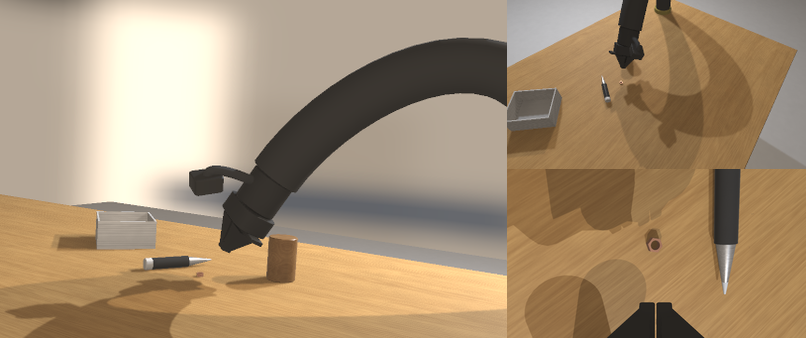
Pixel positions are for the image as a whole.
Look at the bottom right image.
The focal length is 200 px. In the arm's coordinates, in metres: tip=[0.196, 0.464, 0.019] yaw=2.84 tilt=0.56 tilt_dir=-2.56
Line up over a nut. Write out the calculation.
Nut: pixel (658, 247)
Going straight down, the gripper lands at: (633, 286)
Error right in the image ≈ 0.018 m
Error up in the image ≈ 0.027 m
Image right, in the arm's axes = (cos(yaw), sin(yaw)) = (cos(2.84), sin(2.84)) = (-0.955, 0.297)
Image up, in the arm's axes = (-sin(yaw), cos(yaw)) = (-0.297, -0.955)
Move = error right × image right + error up × image up = 0.018 × (-0.955, 0.297) + 0.027 × (-0.297, -0.955) = (-0.025, -0.020) m
Goal = tip + move = (0.196, 0.464) + (-0.025, -0.020) = (0.171, 0.444) m
Distance to move = √((-0.025)² + (-0.020)²) = 0.032 m
Lined up to begin with (within 0.02 m)? 0.032 ≥ 0.02, so no
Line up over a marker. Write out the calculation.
Marker: pixel (726, 219)
Going straight down, the gripper lands at: (633, 286)
Error right in the image ≈ 0.066 m
Error up in the image ≈ 0.048 m
Image right, in the arm's axes = (cos(yaw), sin(yaw)) = (cos(2.84), sin(2.84)) = (-0.955, 0.297)
Image up, in the arm's axes = (-sin(yaw), cos(yaw)) = (-0.297, -0.955)
Move = error right × image right + error up × image up = 0.066 × (-0.955, 0.297) + 0.048 × (-0.297, -0.955) = (-0.077, -0.026) m
Goal = tip + move = (0.196, 0.464) + (-0.077, -0.026) = (0.119, 0.438) m
Distance to move = √((-0.077)² + (-0.026)²) = 0.081 m
Lined up to begin with (within 0.02 m)? 0.081 ≥ 0.02, so no
